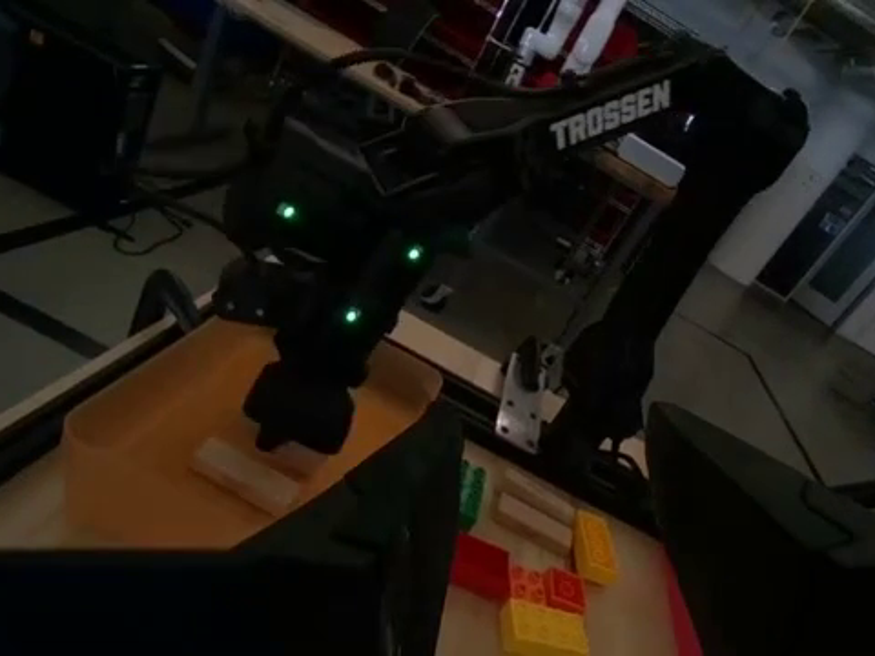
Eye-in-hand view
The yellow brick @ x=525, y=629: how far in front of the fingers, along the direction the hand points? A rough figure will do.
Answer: around 0.23 meters
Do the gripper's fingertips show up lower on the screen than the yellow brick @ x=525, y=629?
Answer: no
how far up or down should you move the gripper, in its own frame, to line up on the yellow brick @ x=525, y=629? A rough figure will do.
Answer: down 0.29 meters
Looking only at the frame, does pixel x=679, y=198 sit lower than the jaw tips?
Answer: no
